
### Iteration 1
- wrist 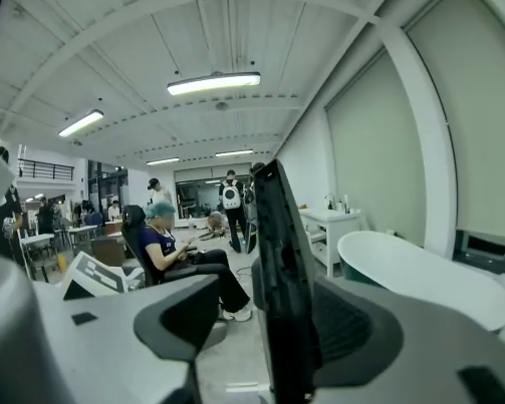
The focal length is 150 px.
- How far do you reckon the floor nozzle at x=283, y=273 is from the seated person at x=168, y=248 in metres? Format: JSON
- {"estimate_m": 1.30}
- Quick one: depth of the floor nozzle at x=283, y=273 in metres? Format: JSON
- {"estimate_m": 0.13}
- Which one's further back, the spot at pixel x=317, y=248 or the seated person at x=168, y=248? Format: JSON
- {"estimate": "spot at pixel x=317, y=248"}

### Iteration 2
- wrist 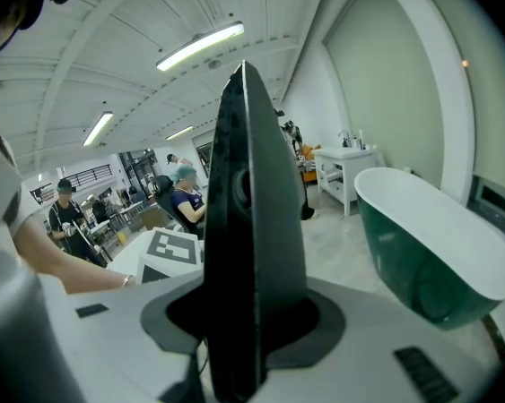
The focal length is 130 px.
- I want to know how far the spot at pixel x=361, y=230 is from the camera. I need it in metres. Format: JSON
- {"estimate_m": 1.24}
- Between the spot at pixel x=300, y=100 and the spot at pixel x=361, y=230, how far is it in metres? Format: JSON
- {"estimate_m": 3.42}
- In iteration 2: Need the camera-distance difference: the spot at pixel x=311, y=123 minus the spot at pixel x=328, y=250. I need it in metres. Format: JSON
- {"estimate_m": 1.71}
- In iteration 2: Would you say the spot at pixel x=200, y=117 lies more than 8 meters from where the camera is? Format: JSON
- {"estimate": false}
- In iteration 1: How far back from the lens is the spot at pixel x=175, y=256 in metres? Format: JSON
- {"estimate_m": 1.15}
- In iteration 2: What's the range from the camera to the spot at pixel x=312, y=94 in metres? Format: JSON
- {"estimate_m": 2.22}
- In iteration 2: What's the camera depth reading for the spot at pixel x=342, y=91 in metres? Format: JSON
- {"estimate_m": 1.52}
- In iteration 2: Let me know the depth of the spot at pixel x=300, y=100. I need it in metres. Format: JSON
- {"estimate_m": 2.96}
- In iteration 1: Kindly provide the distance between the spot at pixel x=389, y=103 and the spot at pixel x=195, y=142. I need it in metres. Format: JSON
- {"estimate_m": 4.44}
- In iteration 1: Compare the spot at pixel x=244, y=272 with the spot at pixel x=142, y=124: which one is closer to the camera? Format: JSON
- {"estimate": "spot at pixel x=244, y=272"}
